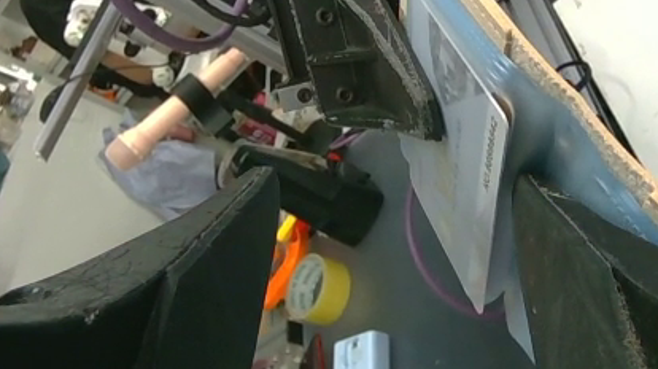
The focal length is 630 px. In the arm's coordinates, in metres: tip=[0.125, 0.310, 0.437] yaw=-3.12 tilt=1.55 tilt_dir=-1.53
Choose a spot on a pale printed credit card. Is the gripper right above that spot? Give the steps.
Pale printed credit card: pixel (468, 150)
Going straight down, the gripper lands at: (470, 220)
Offset right in the picture: about 0.012 m
Offset up in the picture: about 0.010 m
Picture right, in the arm's axes = (cos(yaw), sin(yaw)) = (cos(-3.12), sin(-3.12)) = (-1.000, -0.022)
Picture up, in the arm's axes = (-sin(yaw), cos(yaw)) = (0.022, -1.000)
Move = offset right * picture right + offset up * picture up = 0.012 * (-1.000, -0.022) + 0.010 * (0.022, -1.000) = (-0.012, -0.010) m
Target = tip + move = (0.125, 0.310) + (-0.012, -0.010) = (0.113, 0.300) m
Length of the move = sqrt((-0.012)^2 + (-0.010)^2) = 0.016 m
Lined up (within 0.02 m)? 0.016 < 0.02, so yes
